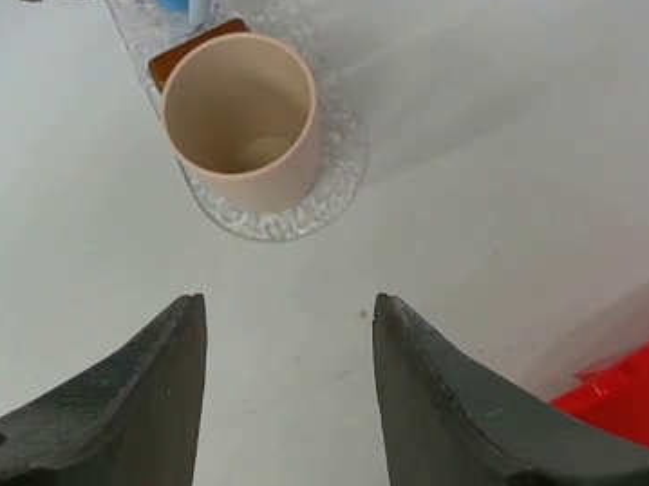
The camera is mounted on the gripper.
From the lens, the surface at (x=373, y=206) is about 44 centimeters away.
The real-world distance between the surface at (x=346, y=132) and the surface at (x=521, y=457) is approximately 39 centimeters.
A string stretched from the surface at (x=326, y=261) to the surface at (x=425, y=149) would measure 9 centimeters.
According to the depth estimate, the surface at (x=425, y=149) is 45 centimeters from the camera.
